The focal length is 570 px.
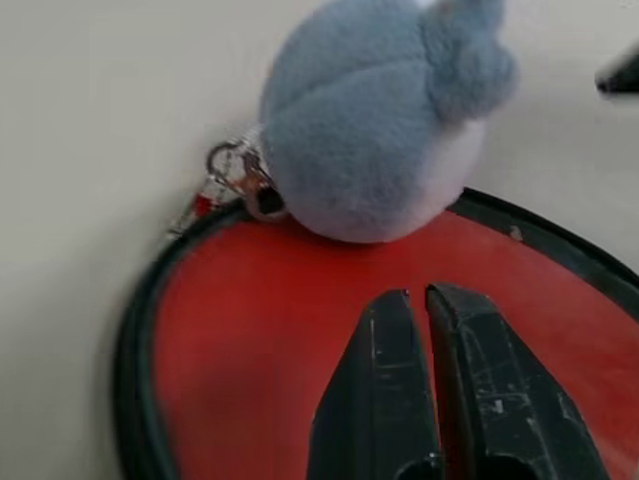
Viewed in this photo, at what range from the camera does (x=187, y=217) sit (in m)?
0.212

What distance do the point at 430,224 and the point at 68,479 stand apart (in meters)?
0.141

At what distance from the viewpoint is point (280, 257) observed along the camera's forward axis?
0.185m

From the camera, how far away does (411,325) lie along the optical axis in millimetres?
80

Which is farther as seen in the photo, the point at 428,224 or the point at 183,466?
the point at 428,224

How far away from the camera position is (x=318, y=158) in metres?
0.167

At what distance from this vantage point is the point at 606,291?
0.666 ft

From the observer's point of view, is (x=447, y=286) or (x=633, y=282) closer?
(x=447, y=286)

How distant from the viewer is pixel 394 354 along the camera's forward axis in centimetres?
7.4

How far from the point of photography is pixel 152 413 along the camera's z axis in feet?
0.483

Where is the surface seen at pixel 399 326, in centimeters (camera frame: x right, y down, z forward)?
(1.2, 1.2, 8.0)

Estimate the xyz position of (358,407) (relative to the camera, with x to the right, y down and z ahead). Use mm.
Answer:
(5, 20, 66)

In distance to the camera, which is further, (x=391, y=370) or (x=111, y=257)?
(x=111, y=257)

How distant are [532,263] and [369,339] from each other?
0.152 m

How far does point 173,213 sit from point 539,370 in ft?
0.560

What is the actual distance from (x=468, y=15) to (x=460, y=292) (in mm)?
87

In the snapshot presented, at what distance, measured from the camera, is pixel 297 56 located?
167 mm
